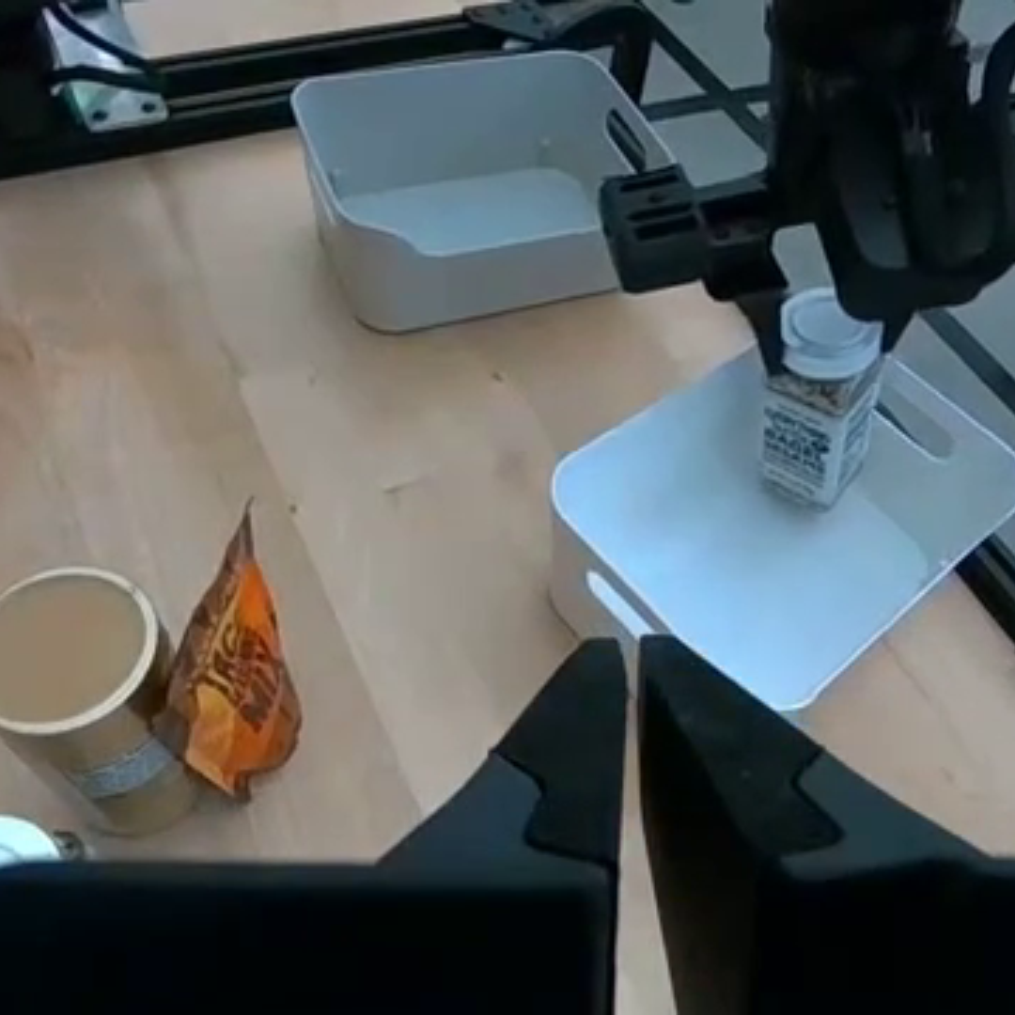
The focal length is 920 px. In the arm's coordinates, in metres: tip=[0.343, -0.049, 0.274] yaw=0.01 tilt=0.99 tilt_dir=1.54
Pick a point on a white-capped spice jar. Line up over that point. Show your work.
White-capped spice jar: pixel (821, 415)
Going straight down, the gripper lands at: (527, 1014)
Gap right in the image ≈ 0.127 m
Gap up in the image ≈ 0.230 m
Image right, in the arm's axes = (cos(yaw), sin(yaw)) = (cos(0.01), sin(0.01)) = (1.000, 0.010)
Image up, in the arm's axes = (-sin(yaw), cos(yaw)) = (-0.010, 1.000)
Move = gap right × image right + gap up × image up = 0.127 × (1.000, 0.010) + 0.230 × (-0.010, 1.000) = (0.125, 0.231) m
Target = tip + move = (0.343, -0.049) + (0.125, 0.231) = (0.468, 0.182) m
Distance to move = √(0.125² + 0.231²) = 0.263 m
Lined up to begin with (within 0.02 m)? 0.263 ≥ 0.02, so no
